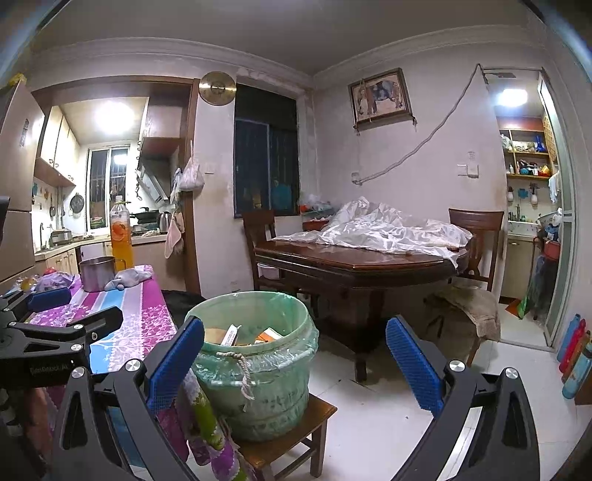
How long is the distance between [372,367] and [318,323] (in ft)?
1.502

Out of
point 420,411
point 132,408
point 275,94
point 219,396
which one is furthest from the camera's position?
point 275,94

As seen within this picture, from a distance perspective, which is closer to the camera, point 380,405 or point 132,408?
point 132,408

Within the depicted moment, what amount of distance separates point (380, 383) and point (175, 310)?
1407 millimetres

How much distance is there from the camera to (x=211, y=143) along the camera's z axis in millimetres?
1599

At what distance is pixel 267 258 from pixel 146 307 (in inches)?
26.30

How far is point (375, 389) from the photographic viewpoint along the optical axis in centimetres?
100.3

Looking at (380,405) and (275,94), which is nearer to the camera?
(380,405)

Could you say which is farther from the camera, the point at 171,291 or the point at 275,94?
the point at 275,94

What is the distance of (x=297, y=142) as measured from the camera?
2.330 metres

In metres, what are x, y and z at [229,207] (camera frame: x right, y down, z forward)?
(-0.548, -0.377, 1.801)

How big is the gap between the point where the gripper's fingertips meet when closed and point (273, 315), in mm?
409

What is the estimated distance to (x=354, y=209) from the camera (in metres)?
1.882

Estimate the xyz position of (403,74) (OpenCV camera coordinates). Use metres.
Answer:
(0.944, -1.565, 1.367)

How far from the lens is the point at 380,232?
102.7cm

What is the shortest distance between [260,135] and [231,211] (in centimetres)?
84.1

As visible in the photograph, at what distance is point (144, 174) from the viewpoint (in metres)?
2.112

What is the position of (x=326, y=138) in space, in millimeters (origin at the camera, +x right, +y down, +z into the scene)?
(323, -1228, 2211)

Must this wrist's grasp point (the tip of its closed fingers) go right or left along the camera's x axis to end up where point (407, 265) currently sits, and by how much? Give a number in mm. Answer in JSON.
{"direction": "right", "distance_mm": 356}

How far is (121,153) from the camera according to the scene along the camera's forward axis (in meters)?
2.651

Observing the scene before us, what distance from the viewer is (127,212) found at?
0.677 metres

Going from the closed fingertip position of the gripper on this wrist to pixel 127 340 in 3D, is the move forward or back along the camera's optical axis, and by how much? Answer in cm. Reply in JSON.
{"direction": "forward", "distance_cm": 15.2}

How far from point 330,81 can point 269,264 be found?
87.48 inches

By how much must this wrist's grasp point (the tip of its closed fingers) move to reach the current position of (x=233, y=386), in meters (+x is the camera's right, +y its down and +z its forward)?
(-0.089, 0.151, 0.143)

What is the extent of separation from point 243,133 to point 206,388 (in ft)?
6.828

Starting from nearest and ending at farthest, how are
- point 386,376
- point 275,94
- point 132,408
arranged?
point 132,408 → point 386,376 → point 275,94

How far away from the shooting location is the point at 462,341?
4.058 feet
